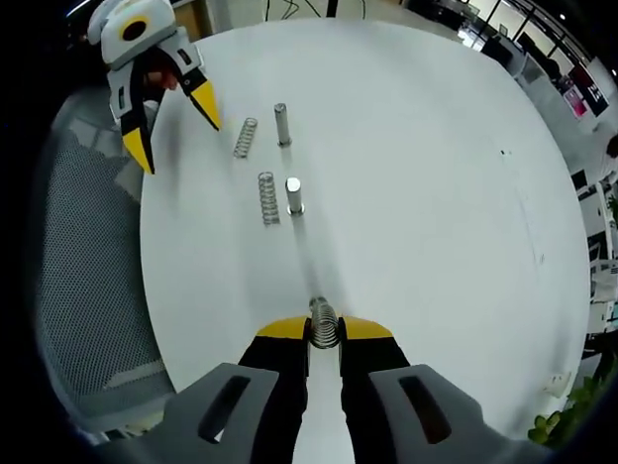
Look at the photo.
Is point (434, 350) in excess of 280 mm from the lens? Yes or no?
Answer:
no
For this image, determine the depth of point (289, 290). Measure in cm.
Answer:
about 18.7 cm
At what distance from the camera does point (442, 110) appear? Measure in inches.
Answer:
about 9.9 in
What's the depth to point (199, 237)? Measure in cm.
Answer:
about 19.7 cm
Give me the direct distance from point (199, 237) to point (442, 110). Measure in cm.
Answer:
about 39.3 cm
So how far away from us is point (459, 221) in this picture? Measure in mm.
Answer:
about 205 mm
